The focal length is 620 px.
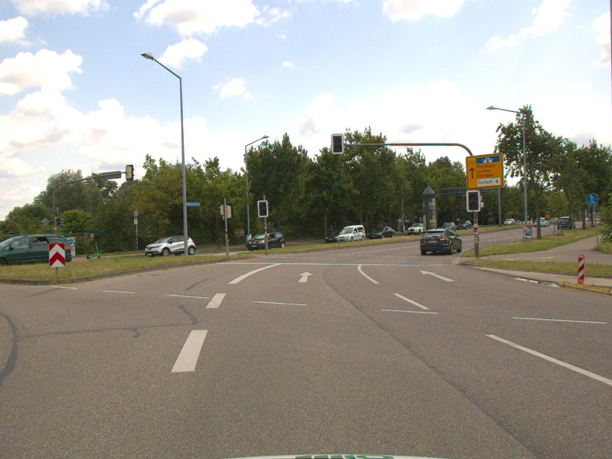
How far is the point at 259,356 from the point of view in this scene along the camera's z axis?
7389 mm

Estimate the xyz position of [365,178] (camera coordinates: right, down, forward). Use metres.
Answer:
(7.56, -6.22, 78.15)

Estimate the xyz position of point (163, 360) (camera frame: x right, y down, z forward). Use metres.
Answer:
(-1.68, 1.47, 7.26)

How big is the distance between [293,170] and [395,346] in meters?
56.7

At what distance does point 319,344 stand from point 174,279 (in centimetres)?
1287

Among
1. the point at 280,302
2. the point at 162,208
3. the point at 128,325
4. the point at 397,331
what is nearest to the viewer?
the point at 397,331

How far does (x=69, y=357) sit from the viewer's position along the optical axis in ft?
24.9

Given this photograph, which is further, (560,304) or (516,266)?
(516,266)

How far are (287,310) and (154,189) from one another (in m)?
44.4

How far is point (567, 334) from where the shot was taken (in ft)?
27.9

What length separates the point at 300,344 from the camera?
8191 mm

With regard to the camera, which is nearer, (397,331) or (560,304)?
(397,331)

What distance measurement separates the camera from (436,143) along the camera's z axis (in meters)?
29.9

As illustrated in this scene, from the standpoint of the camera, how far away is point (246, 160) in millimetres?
60570

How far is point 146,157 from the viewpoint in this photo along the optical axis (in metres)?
55.4

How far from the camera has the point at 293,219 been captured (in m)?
79.8

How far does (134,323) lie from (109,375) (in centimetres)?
386

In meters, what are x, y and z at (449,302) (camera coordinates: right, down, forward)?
(2.86, 1.39, 12.28)

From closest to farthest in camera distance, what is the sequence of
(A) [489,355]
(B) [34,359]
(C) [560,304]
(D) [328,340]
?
(A) [489,355] → (B) [34,359] → (D) [328,340] → (C) [560,304]

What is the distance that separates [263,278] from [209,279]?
1.83m

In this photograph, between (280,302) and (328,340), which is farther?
(280,302)

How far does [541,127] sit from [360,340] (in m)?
46.9

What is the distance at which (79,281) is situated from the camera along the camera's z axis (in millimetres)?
20615
